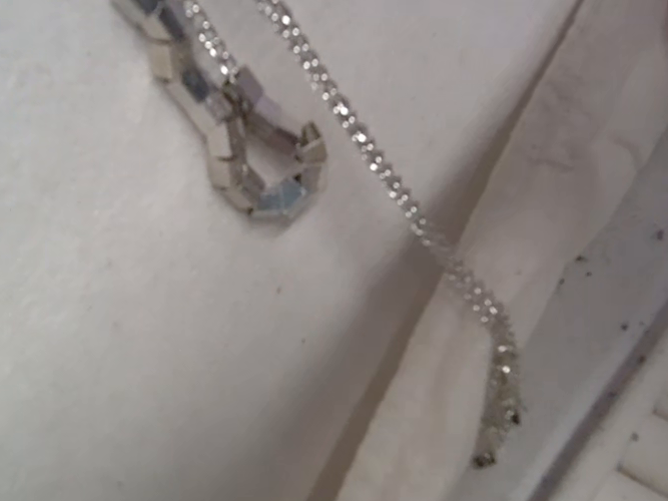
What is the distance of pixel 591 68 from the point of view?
0.574 ft

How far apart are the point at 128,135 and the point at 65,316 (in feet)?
0.09

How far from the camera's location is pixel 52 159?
9.0cm

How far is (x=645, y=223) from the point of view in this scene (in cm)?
18.7

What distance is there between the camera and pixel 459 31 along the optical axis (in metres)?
0.14

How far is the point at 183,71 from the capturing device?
9.8 cm

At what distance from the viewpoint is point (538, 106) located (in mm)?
163

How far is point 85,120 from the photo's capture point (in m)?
0.09

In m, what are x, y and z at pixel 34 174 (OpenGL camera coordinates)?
(-0.041, 0.009, -0.089)

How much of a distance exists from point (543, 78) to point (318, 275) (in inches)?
2.87

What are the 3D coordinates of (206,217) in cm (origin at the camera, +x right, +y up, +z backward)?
(-2.1, 0.5, -11.0)

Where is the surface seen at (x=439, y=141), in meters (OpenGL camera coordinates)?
(0.021, 0.021, -0.146)

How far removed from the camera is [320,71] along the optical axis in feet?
0.38

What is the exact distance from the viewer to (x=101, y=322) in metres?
0.10
